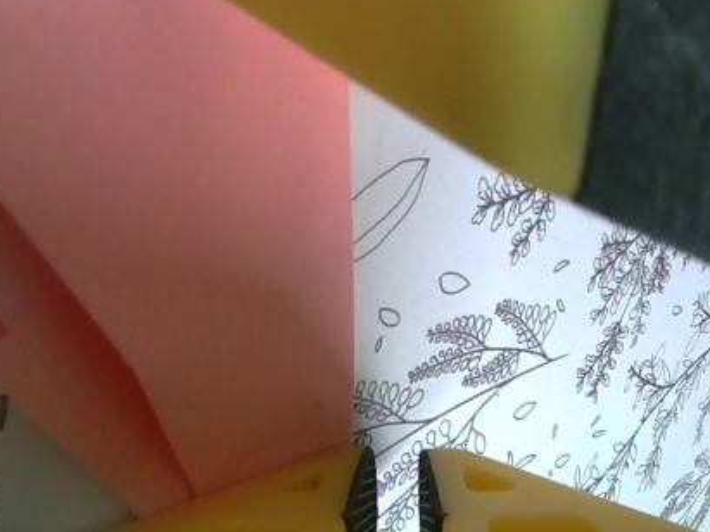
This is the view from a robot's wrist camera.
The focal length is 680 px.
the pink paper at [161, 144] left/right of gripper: left
